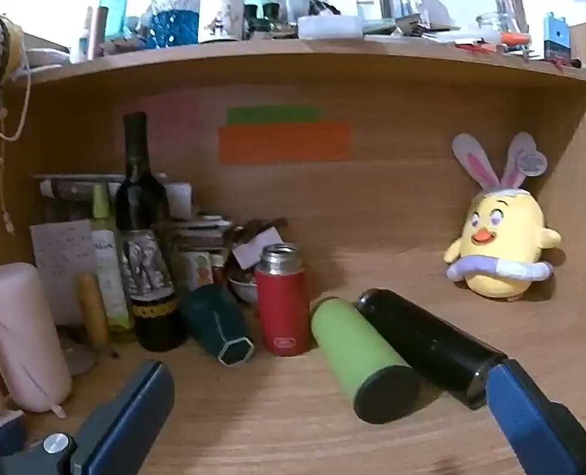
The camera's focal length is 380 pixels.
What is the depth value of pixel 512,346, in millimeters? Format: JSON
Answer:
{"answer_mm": 413}
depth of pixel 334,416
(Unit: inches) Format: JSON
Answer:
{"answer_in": 13.2}
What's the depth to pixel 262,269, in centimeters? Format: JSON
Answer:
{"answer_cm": 42.5}
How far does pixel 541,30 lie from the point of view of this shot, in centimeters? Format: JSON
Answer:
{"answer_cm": 41.2}
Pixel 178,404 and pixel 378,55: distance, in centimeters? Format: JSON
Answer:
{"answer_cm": 42.9}
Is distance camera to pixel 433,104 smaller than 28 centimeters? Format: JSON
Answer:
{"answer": false}
